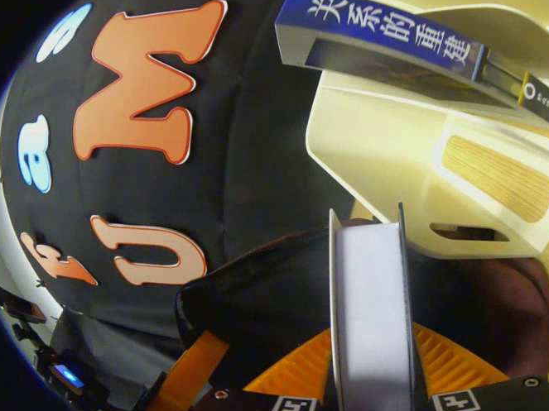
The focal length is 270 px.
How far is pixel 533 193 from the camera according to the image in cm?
15.0

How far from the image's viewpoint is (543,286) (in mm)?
115

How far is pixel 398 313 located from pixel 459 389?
48mm

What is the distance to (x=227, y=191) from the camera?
1.815 feet

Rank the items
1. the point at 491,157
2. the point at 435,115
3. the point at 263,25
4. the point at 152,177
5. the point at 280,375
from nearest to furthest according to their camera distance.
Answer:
the point at 280,375 → the point at 491,157 → the point at 435,115 → the point at 263,25 → the point at 152,177

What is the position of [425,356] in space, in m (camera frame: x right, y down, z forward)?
(0.058, 0.075, 0.082)

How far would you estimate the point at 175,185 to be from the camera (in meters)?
0.529

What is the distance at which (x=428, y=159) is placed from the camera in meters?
0.299

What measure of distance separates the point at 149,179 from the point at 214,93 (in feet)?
0.768

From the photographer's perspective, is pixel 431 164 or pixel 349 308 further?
pixel 431 164

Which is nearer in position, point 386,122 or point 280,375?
point 280,375

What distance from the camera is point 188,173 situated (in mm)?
518

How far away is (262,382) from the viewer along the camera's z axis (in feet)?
0.278

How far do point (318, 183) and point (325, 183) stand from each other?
0.053ft

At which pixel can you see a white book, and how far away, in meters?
(370, 341), 0.095 meters

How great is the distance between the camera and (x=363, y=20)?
3.90 inches

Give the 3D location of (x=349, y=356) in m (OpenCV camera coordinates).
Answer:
(0.027, 0.075, 0.095)

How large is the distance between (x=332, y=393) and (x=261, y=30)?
1.745 feet

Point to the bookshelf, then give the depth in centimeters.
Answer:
[494, 126], 19.3 centimeters
